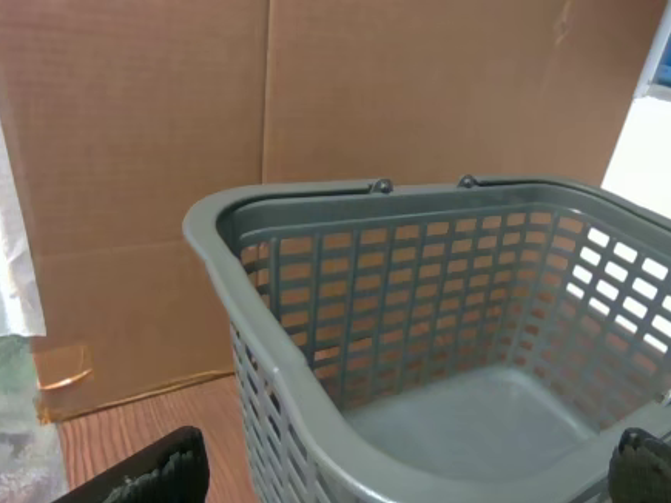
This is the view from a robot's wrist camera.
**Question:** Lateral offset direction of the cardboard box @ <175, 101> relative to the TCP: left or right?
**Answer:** left

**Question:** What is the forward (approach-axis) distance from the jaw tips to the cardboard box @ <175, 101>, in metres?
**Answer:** 0.361

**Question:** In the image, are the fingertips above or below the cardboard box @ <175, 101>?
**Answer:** below

